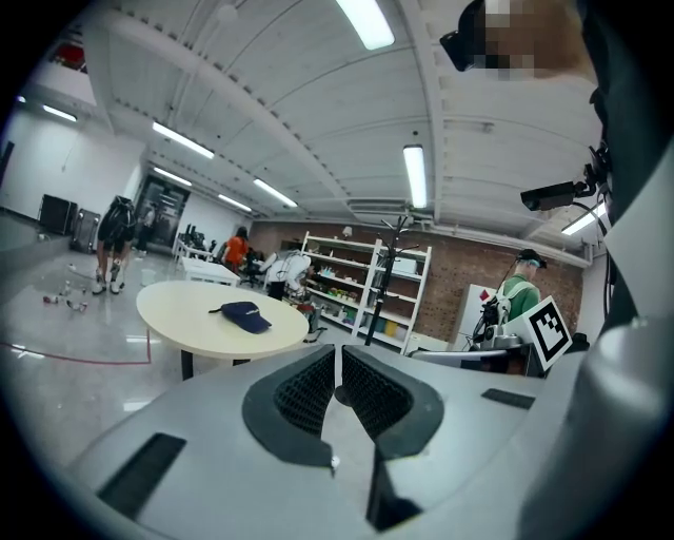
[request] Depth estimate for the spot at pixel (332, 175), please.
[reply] 2.86 m
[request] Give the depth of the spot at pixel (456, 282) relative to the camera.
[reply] 2.85 m
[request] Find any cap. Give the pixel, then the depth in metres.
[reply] (243, 314), 0.65 m
